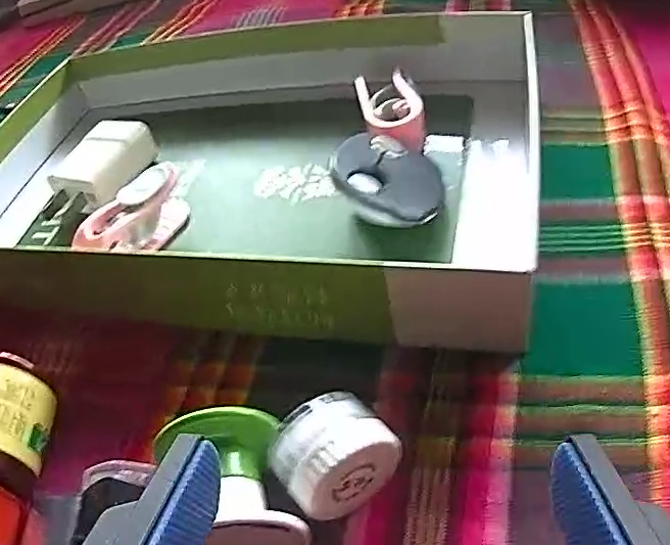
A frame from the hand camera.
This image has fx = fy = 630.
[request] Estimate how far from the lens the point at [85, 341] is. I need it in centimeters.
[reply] About 21.0 centimetres
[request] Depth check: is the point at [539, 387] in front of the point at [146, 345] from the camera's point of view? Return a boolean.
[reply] True
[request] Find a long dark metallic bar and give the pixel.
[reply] I don't see the long dark metallic bar anywhere in the frame.
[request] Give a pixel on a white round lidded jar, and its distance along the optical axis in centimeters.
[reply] [335, 455], 13.5 centimetres
